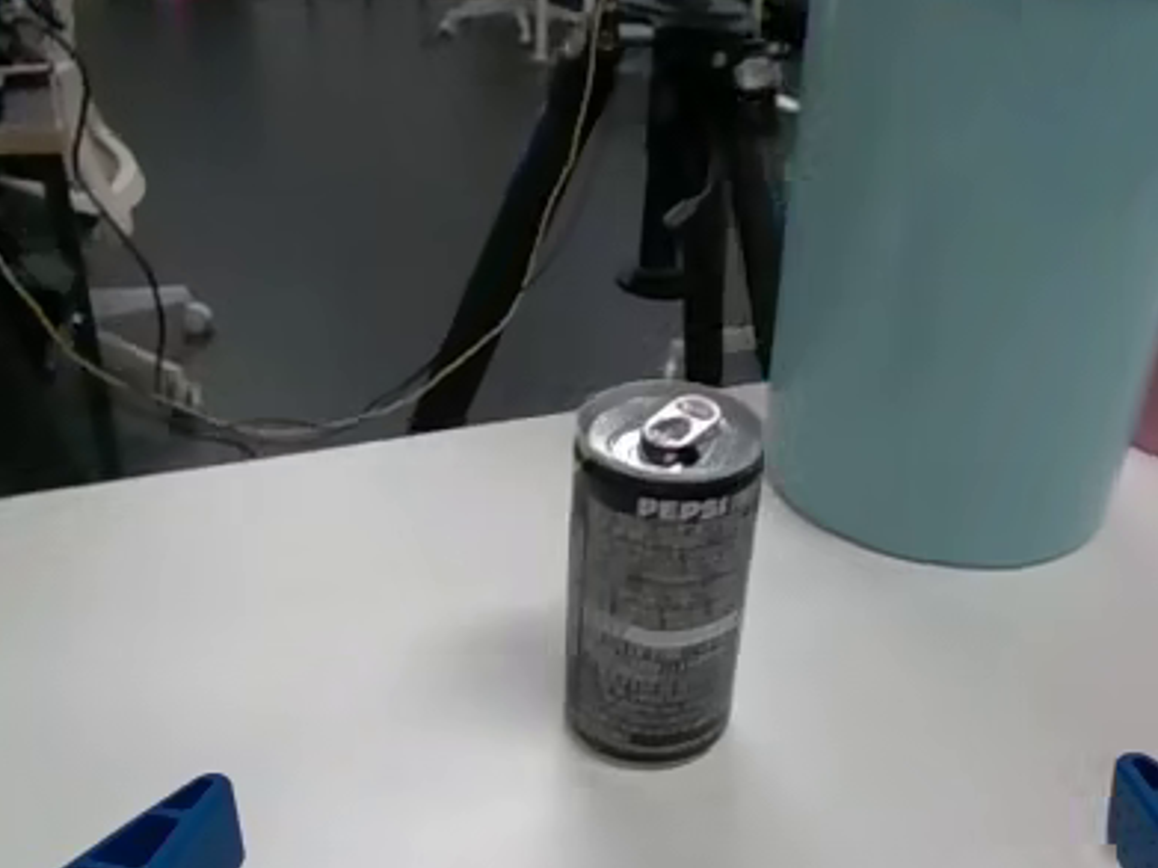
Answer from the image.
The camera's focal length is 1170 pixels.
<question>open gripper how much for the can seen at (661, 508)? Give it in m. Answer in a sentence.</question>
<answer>Edge to edge, the can seen at (661, 508) spans 0.050 m.</answer>
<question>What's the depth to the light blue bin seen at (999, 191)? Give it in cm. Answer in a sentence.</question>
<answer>The z-distance from the camera to the light blue bin seen at (999, 191) is 37.3 cm.</answer>
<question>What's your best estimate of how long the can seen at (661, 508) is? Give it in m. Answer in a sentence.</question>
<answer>Judging from the image, the can seen at (661, 508) is about 0.110 m long.</answer>
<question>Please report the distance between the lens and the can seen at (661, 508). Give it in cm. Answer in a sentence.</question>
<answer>From where the picture was taken, the can seen at (661, 508) is about 29.9 cm away.</answer>
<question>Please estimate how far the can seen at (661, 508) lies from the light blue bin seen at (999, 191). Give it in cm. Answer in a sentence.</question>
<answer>Taking depth into account, the can seen at (661, 508) and the light blue bin seen at (999, 191) are 16.4 cm apart.</answer>
